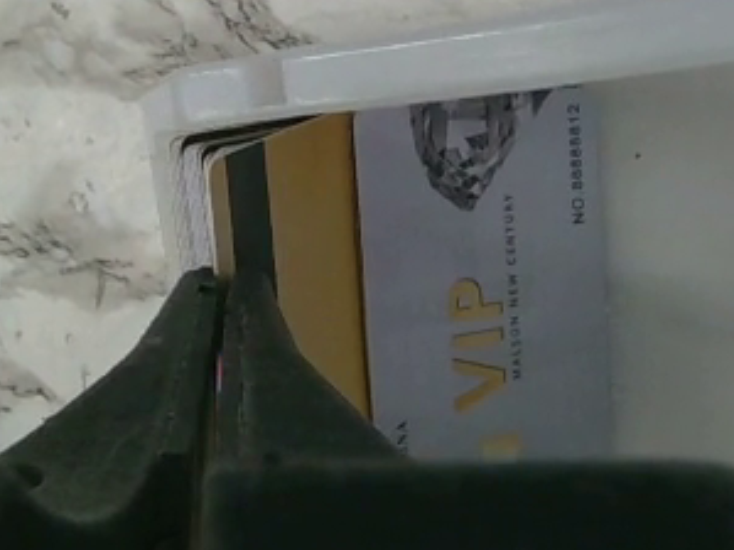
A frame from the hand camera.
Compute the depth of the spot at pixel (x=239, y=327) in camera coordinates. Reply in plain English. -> Its depth is about 11.8 cm.
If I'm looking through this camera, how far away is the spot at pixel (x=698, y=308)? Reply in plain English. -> Depth: 20.9 cm.
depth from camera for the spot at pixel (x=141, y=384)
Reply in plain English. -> The depth is 9.9 cm.
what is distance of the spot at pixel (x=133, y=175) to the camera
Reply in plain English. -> Somewhere near 25.1 cm.
